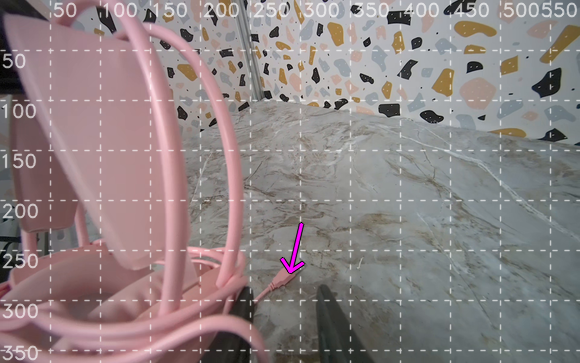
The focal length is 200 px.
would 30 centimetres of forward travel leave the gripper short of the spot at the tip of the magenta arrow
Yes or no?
No.
